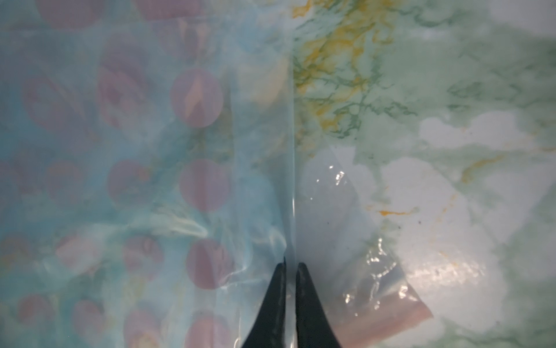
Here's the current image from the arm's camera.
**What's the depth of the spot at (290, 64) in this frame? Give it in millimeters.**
91 millimeters

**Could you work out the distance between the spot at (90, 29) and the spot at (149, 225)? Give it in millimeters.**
100 millimeters

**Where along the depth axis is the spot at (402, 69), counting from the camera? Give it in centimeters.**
8.4 centimeters

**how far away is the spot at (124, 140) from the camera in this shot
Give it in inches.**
4.1 inches

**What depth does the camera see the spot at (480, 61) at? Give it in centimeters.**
8.0 centimeters

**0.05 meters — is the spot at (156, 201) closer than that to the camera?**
no

